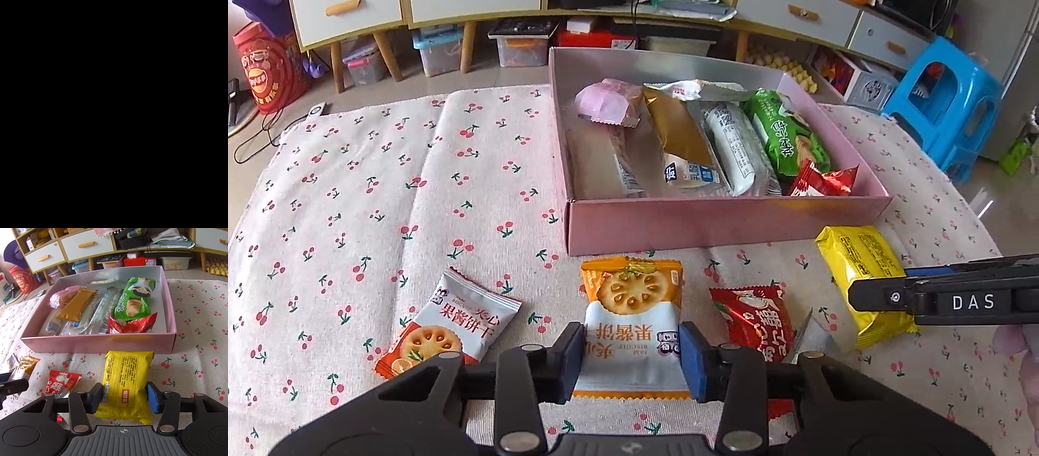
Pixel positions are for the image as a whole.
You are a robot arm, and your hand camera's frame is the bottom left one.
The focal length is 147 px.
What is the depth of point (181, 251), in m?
0.76
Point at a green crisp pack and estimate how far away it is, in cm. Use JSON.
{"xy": [134, 301], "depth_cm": 21.9}
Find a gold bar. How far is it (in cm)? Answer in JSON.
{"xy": [77, 305], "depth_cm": 24.4}
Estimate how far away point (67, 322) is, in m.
0.24
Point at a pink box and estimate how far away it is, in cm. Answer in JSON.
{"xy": [94, 344], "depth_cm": 20.1}
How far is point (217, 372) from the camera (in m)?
0.17
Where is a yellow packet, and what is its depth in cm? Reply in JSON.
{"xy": [127, 371], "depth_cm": 13.9}
